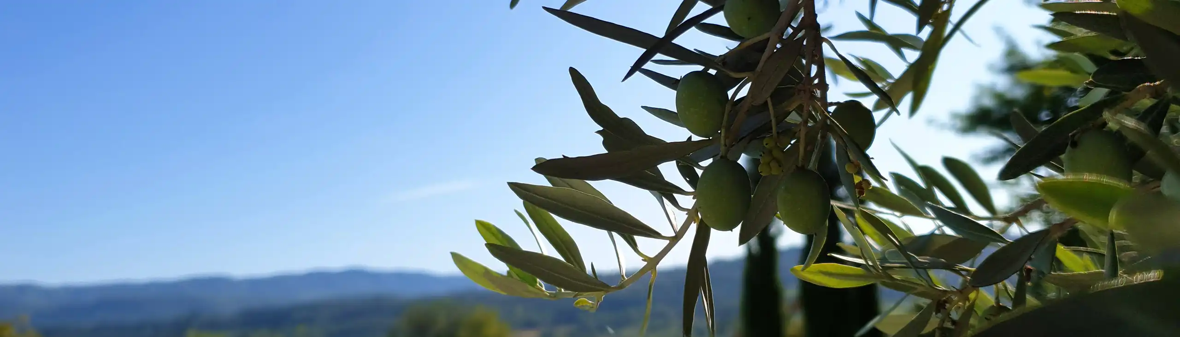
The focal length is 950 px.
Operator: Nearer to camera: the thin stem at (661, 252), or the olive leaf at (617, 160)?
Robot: The nearer to the camera, of the thin stem at (661, 252) and the olive leaf at (617, 160), is the olive leaf.
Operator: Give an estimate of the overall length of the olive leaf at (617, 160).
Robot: Tip to tip, the olive leaf at (617, 160) measures about 5.5 centimetres.
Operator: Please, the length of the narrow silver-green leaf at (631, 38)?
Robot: Along its longest axis, the narrow silver-green leaf at (631, 38) measures 6.0 centimetres.
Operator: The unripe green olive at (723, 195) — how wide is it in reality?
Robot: The width across the unripe green olive at (723, 195) works out to 1.6 centimetres.
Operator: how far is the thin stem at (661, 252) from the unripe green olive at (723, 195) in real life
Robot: The distance from the unripe green olive at (723, 195) to the thin stem at (661, 252) is 7.2 centimetres.
